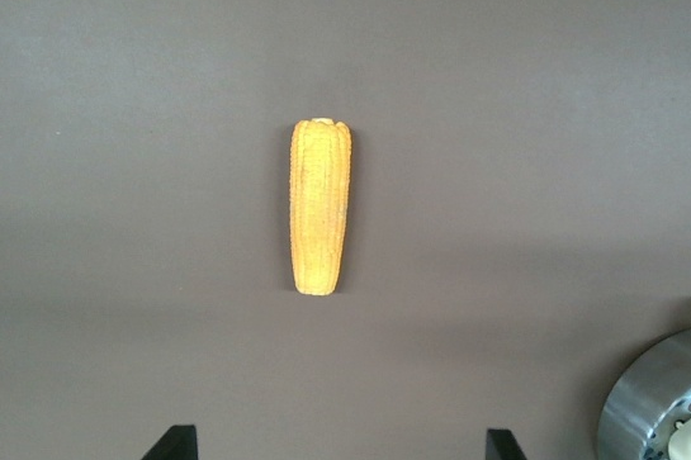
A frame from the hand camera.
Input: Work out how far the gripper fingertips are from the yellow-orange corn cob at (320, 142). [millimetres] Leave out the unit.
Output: 287
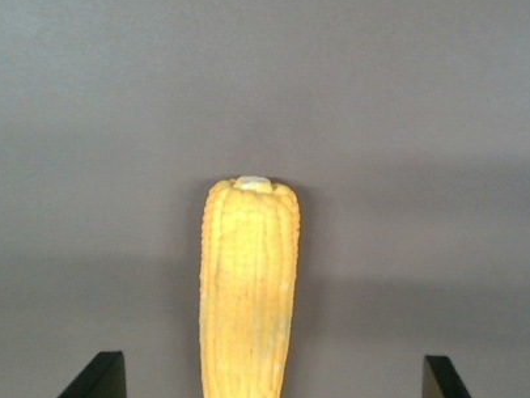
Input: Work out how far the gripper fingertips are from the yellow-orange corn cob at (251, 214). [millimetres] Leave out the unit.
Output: 97
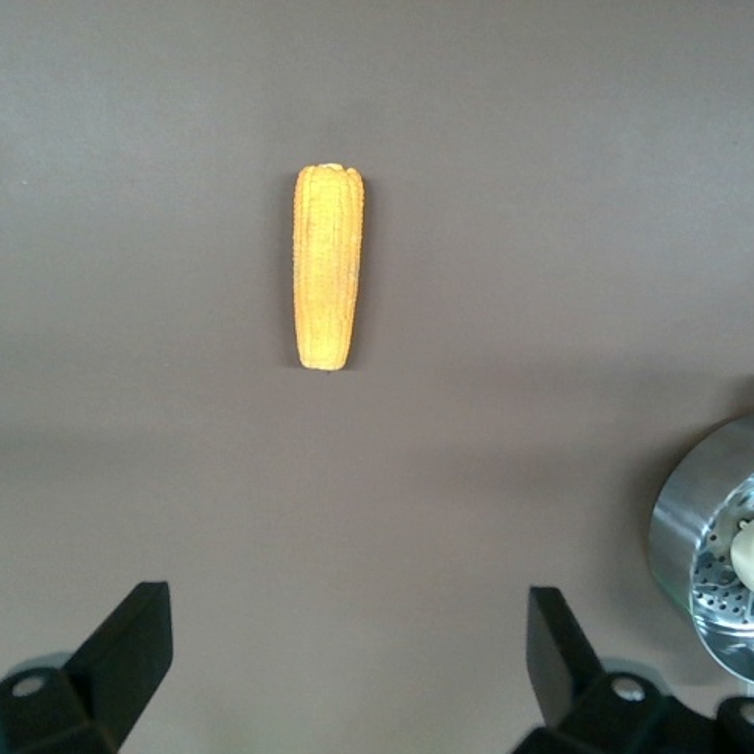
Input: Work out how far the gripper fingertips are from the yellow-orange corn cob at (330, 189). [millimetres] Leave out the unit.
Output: 337
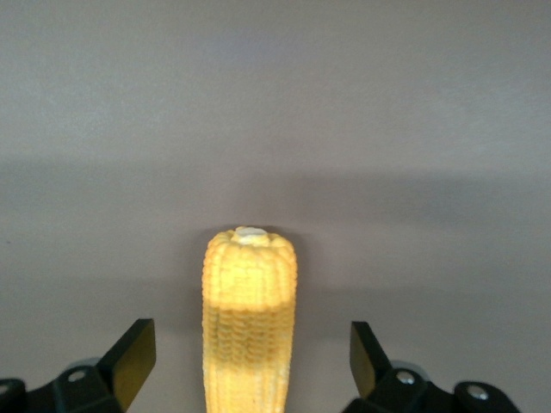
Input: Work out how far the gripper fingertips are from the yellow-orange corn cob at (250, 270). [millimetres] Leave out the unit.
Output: 30
